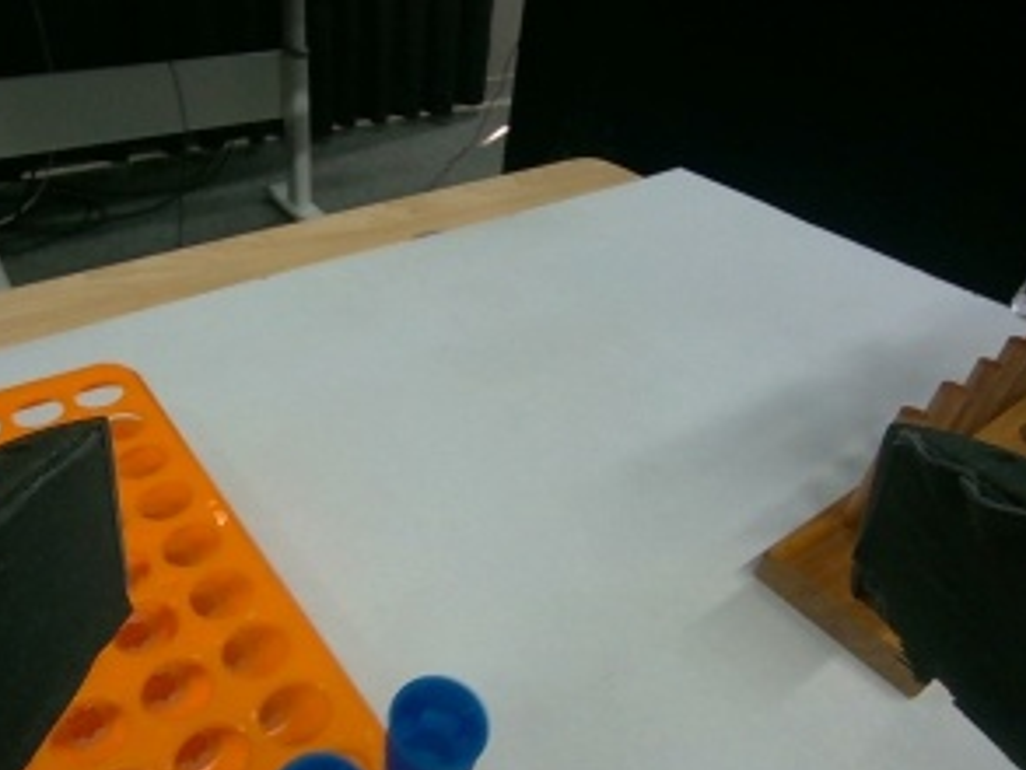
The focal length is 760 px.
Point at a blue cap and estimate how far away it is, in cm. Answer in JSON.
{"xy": [439, 722], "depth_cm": 12.4}
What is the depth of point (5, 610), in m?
0.066
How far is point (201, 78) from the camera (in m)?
1.681
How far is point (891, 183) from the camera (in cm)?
98.3
